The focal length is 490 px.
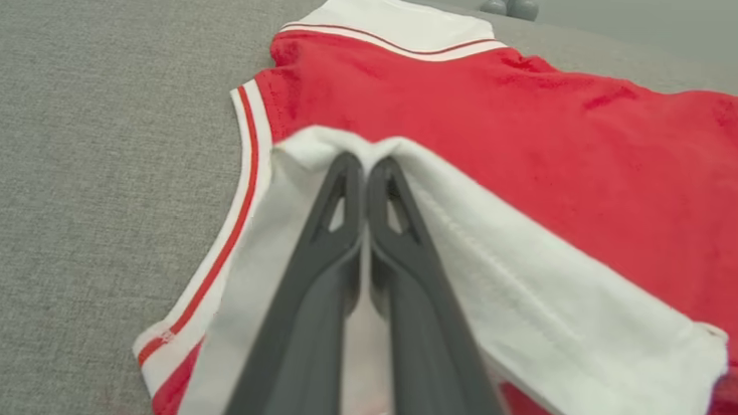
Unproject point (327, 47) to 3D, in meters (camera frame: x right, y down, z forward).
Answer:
(-0.023, -0.089, 0.264)

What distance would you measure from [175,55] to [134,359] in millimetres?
165

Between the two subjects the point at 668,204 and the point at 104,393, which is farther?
the point at 668,204

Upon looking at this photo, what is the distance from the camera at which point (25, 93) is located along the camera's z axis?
221 mm

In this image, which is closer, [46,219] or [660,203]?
[46,219]

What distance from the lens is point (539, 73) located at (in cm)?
30.1

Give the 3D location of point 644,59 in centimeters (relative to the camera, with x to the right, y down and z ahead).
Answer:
(22.7, -12.2, 39.9)

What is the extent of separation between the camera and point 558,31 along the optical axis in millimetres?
402

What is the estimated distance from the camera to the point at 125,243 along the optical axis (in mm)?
189

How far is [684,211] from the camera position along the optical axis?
0.846 ft

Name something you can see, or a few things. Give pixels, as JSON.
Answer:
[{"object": "sleeve", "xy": [571, 342]}]

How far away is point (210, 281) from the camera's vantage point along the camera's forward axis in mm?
184

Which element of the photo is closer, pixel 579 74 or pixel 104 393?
pixel 104 393

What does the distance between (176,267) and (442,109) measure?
0.519 ft

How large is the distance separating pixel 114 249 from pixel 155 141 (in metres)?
0.057

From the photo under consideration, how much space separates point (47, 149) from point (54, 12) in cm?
11.4

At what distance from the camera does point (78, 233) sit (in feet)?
0.613

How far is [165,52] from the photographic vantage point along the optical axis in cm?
26.0
